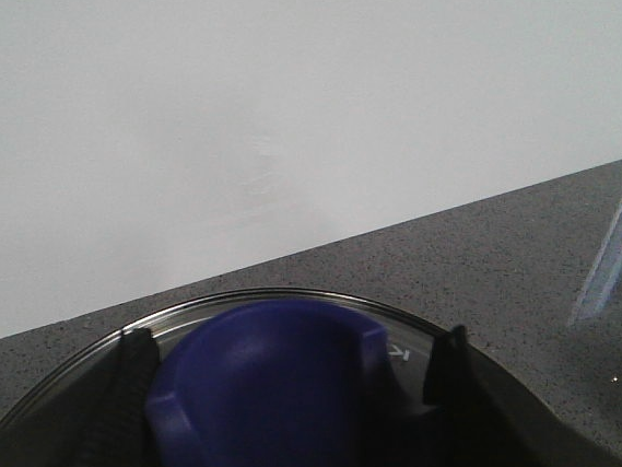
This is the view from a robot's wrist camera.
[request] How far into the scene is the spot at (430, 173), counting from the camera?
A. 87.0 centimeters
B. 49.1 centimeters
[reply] B.
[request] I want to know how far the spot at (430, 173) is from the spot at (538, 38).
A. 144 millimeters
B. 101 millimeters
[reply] A.
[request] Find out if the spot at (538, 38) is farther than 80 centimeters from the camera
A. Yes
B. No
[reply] B.
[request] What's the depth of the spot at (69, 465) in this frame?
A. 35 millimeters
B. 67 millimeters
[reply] B.
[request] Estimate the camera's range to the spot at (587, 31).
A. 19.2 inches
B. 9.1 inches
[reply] A.
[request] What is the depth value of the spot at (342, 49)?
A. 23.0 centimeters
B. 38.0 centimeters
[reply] B.
